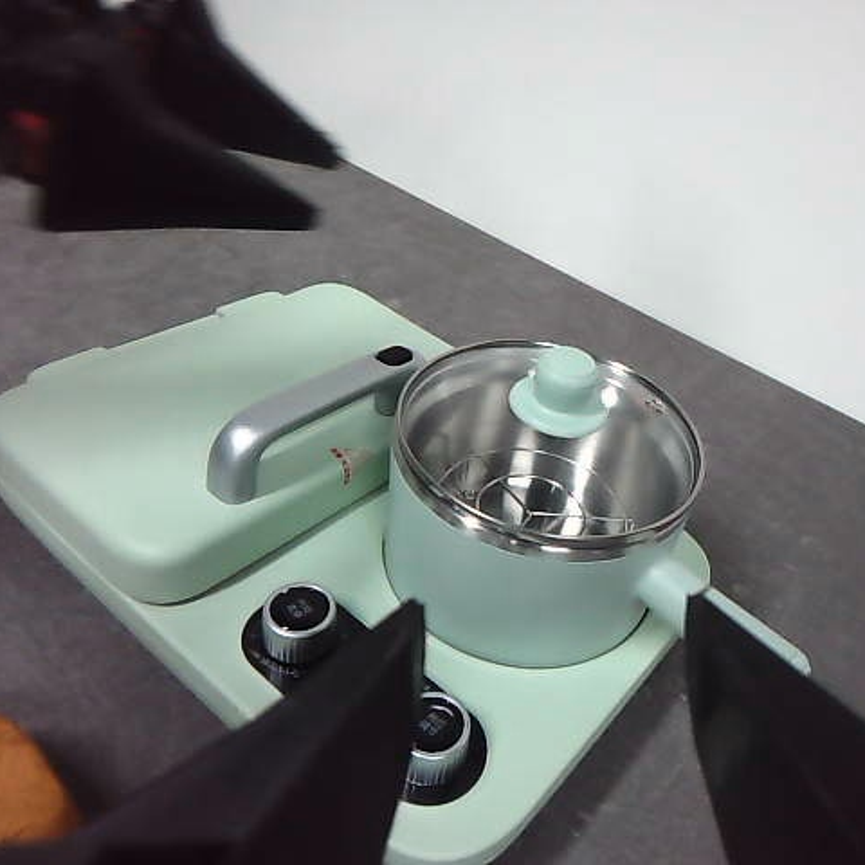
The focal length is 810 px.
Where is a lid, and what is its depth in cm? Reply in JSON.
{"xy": [528, 476], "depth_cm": 45.5}
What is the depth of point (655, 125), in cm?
75.5
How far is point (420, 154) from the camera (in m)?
0.928
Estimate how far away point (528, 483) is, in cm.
45.5
